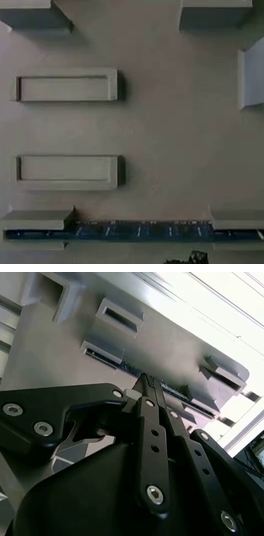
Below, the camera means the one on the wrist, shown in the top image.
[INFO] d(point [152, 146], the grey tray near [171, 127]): 0.015m.
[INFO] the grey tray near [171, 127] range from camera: 0.218m.
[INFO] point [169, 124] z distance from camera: 0.218m.
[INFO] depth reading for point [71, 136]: 0.222m.
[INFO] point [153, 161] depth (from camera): 0.219m.
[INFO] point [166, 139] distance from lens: 0.218m.
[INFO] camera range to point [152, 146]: 0.219m.
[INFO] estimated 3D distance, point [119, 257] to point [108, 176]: 0.048m.
